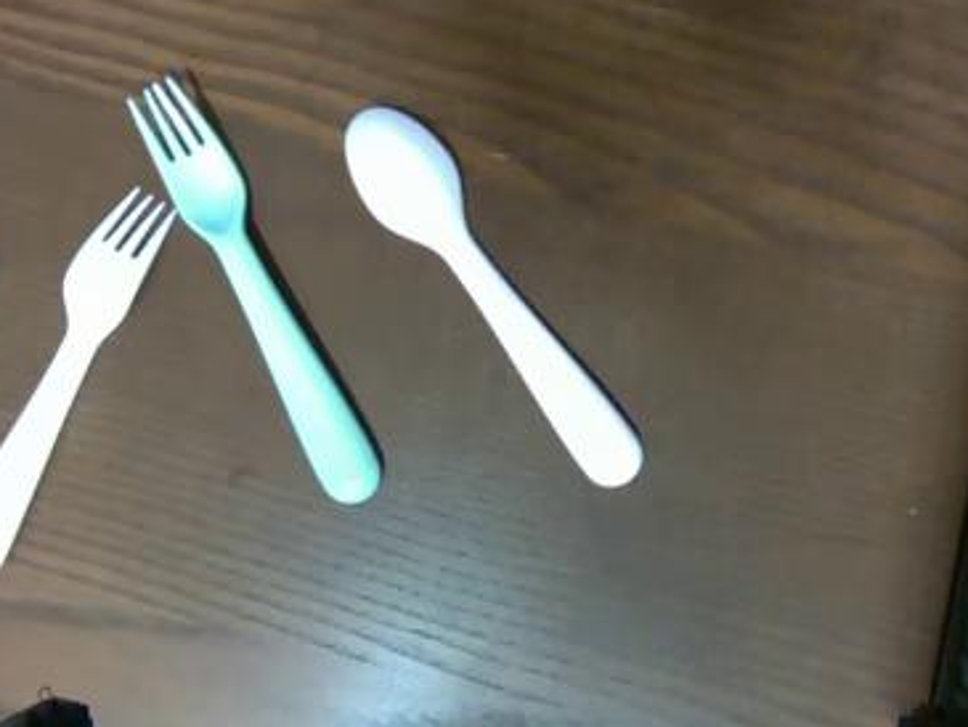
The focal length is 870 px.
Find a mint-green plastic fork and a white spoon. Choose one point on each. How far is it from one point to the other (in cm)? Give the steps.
Mint-green plastic fork: pixel (184, 147), depth ≈ 30.5 cm
White spoon: pixel (404, 165), depth ≈ 30.3 cm
Difference in the image plane ≈ 7.9 cm
Depth difference = 30.5 - 30.3 = 0.2 cm
Total distance = √(difference in the image plane² + depth difference²) = √(7.9² + 0.2²) = 7.9 cm
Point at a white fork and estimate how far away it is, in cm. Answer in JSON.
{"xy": [115, 258], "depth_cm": 30.9}
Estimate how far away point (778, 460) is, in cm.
30.8
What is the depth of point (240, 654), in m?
0.32
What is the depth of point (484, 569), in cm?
31.6
